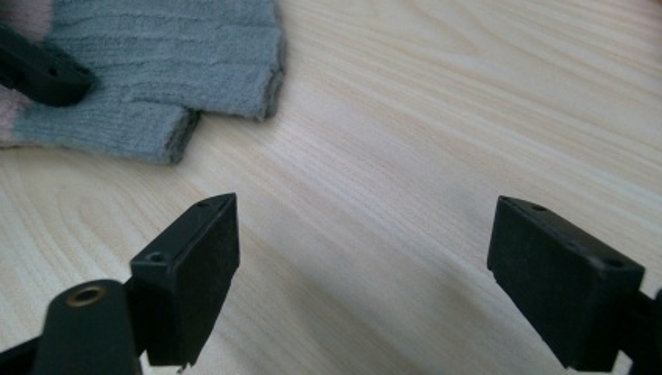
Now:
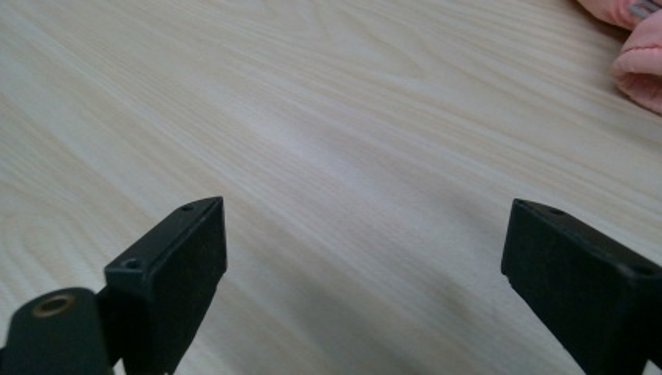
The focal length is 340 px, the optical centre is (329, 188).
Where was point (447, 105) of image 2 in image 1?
[503, 84]
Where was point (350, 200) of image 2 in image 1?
[405, 178]
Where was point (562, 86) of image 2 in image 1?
[628, 65]
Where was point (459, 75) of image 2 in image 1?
[515, 53]
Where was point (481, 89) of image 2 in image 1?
[539, 68]
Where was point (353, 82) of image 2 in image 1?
[404, 59]
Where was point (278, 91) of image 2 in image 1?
[327, 68]
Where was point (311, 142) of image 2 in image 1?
[362, 120]
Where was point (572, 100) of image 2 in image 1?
[639, 79]
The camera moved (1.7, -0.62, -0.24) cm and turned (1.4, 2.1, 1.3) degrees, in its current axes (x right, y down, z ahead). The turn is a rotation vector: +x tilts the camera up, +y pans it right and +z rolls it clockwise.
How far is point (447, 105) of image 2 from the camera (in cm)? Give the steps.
In image 1: (503, 84)
Lens distortion: small
Without the rotation = (503, 84) rotated by (-1.4, -2.1, -1.3) degrees = (484, 91)
Disparity in x = 484 − 447 = 37 px
Pixels from centre = 484 − 329 = 155 px
Depth = (focal length × move right − pixels from centre × move ahead) ÷ disparity = (340 × 1.7 − 155 × (-0.24)) ÷ 37 = (578 − (-37.2)) ÷ 37 = 615.2 ÷ 37 = 16.6 cm
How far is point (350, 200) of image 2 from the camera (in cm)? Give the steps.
In image 1: (405, 178)
Lens distortion: small
Without the rotation = (405, 178) rotated by (-1.4, -2.1, -1.3) degrees = (392, 185)
Disparity in x = 392 − 350 = 42 px
Pixels from centre = 392 − 329 = 63 px
Depth = (focal length × move right − pixels from centre × move ahead) ÷ disparity = (340 × 1.7 − 63 × (-0.24)) ÷ 42 = (578 − (-15.12)) ÷ 42 = 593.12 ÷ 42 = 14.1 cm
